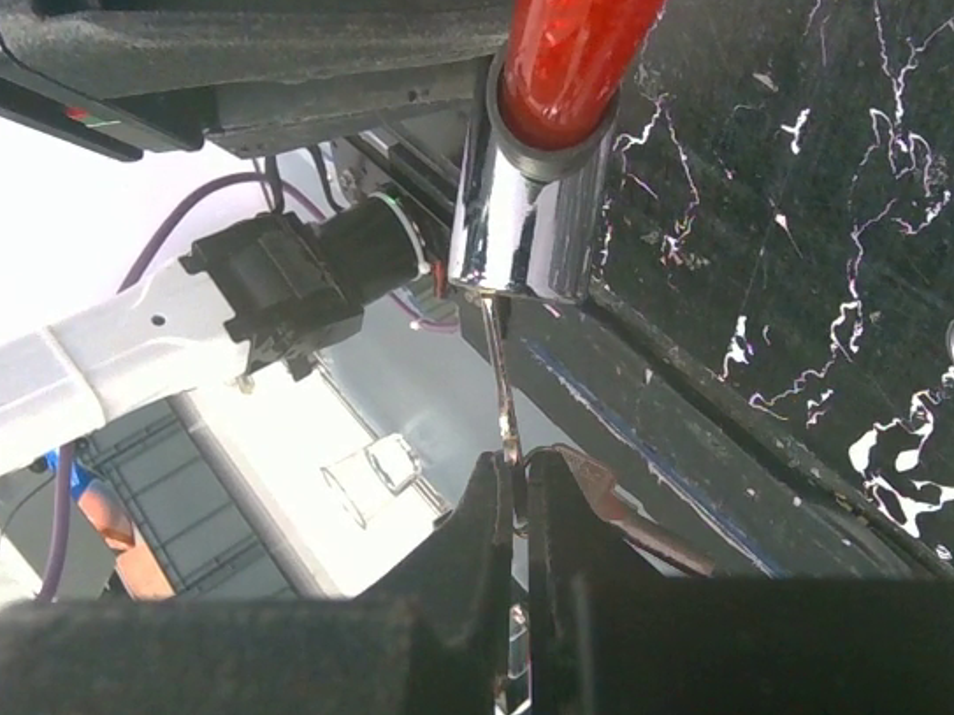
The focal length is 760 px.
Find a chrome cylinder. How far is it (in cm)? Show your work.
Position in the image: (527, 188)
Edge pixels: (463, 170), (600, 192)
Apparent size = sqrt((600 - 463)**2 + (192 - 170)**2) = 139 px
True size ~ 2.2 cm
Distance from the camera = focal length * true size / apparent size = 760 * 2.2 / 139 = 12.0 cm
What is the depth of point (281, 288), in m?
0.441
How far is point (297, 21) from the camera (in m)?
0.103
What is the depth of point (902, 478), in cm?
28.5
